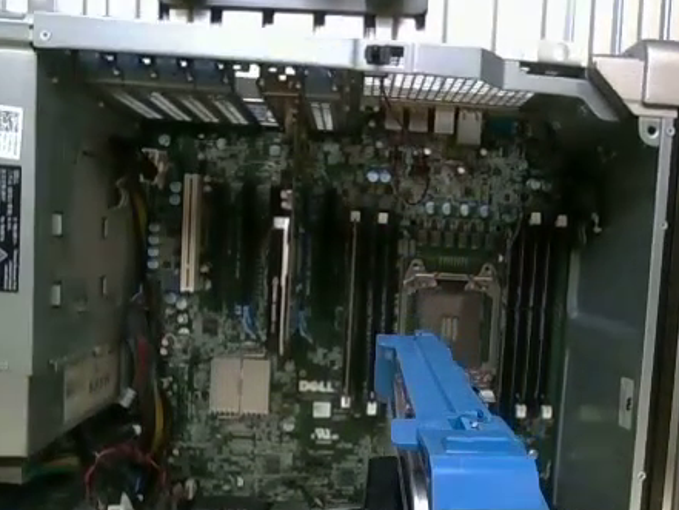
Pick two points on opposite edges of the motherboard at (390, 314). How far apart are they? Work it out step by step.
True size ~ 30.8 cm
Endpoints: (159, 319), (556, 312)
Size in the image = sqrt((556 - 159)**2 + (319 - 312)**2) = 397 px
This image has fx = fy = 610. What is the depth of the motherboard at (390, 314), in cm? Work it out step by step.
Depth = focal length * true size / size in the image = 610 * 30.8 / 397 = 47.3 cm
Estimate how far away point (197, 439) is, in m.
0.48
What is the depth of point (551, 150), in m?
0.47
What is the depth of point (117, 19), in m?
0.30
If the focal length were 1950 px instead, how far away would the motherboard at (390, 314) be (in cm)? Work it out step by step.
Depth = focal length * true size / size in the image = 1950 * 30.8 / 397 = 151.3 cm
